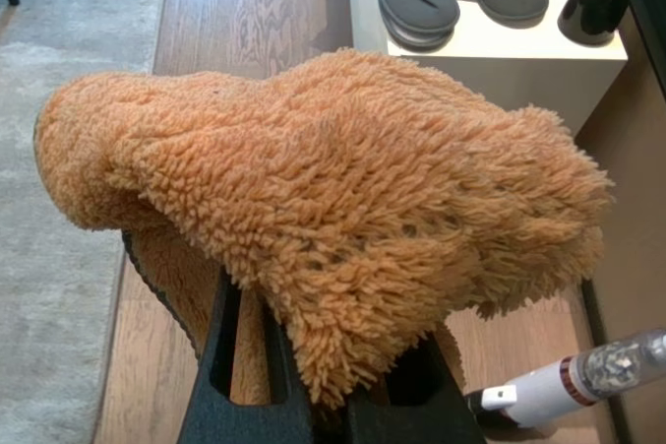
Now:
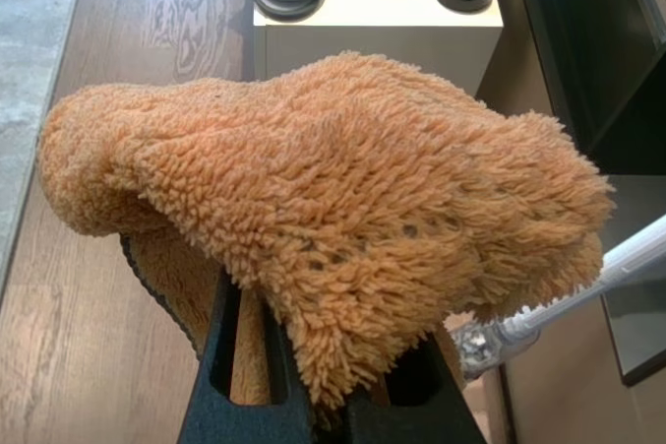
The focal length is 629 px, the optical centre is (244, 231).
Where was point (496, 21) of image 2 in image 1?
[620, 54]
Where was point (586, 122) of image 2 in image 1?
out of view
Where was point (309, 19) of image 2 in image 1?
[441, 50]
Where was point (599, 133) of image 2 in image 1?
out of view
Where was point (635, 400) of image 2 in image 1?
out of view
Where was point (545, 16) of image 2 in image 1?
out of view
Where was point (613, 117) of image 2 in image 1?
out of view
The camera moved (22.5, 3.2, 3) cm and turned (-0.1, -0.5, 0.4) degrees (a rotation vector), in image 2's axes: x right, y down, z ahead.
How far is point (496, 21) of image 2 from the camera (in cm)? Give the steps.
Match in image 1: (620, 54)
Lens distortion: too large to triangulate
Estimated depth ≈ 96.9 cm
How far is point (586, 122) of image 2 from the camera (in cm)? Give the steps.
Match in image 1: out of view, so can't triangulate
Estimated depth ≈ 84.0 cm
